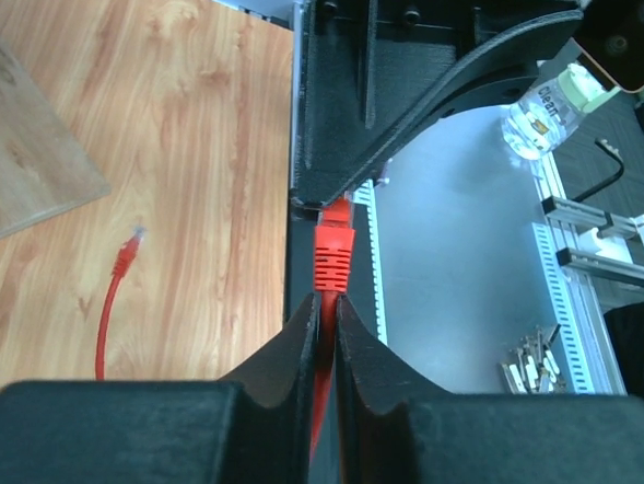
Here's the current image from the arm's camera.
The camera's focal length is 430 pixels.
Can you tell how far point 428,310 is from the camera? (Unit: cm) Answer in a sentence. In this image, the depth of point 428,310 is roughly 58.4 centimetres.
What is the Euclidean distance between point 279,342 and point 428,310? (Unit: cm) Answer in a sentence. The segment joining point 279,342 and point 428,310 has a length of 51.1 centimetres.
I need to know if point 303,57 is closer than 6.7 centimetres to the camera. No
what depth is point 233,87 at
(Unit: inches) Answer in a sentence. Along the camera's viewing axis, point 233,87 is 24.0 inches out.
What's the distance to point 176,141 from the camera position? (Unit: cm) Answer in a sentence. Point 176,141 is at a depth of 53.2 centimetres.
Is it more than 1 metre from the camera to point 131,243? No
